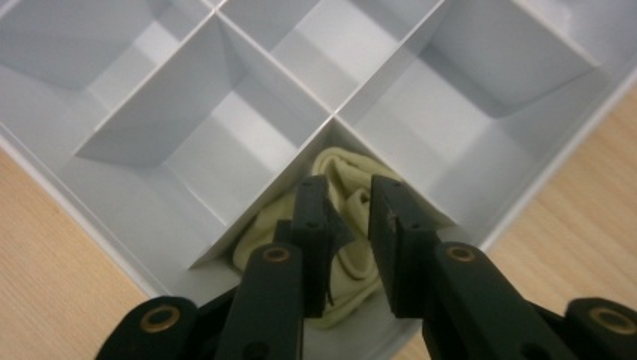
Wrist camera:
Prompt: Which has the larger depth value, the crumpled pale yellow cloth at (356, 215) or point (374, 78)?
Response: point (374, 78)

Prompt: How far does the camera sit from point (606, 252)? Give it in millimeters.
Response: approx. 168 mm

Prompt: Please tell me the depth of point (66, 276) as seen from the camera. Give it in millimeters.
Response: approx. 172 mm

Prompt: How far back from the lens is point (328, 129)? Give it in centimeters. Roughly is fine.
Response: approx. 12 cm

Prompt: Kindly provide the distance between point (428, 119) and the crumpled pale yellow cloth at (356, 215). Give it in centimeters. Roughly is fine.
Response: approx. 10 cm

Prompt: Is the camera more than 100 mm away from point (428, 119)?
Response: yep

